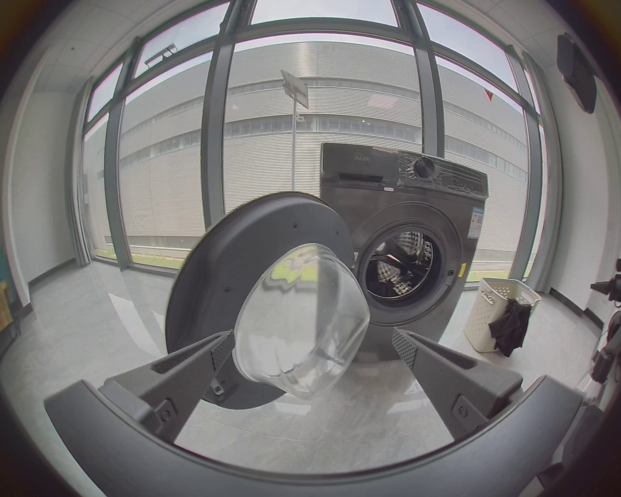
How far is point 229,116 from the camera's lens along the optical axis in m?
0.955

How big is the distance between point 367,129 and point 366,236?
35.92 inches

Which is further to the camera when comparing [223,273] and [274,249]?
[274,249]

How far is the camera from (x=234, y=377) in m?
0.211

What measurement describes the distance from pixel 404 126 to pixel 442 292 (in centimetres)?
108.6

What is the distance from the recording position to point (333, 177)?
43.0 centimetres

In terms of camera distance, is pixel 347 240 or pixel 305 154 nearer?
pixel 347 240

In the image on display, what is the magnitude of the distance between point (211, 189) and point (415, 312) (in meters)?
1.327

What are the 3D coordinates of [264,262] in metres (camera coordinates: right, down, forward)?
(-0.061, 0.019, 0.219)

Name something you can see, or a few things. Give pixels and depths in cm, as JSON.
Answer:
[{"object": "open door", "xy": [259, 259], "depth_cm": 21.3}]

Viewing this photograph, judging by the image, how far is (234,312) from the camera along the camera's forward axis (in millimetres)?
196

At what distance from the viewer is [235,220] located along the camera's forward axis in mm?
187

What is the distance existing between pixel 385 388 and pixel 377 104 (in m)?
1.600

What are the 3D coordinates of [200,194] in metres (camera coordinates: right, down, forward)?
(-0.841, -0.409, 1.112)

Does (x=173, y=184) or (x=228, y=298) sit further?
(x=173, y=184)

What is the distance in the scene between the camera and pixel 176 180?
1091mm

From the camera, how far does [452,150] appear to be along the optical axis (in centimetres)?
85.1

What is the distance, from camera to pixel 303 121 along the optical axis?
0.959m
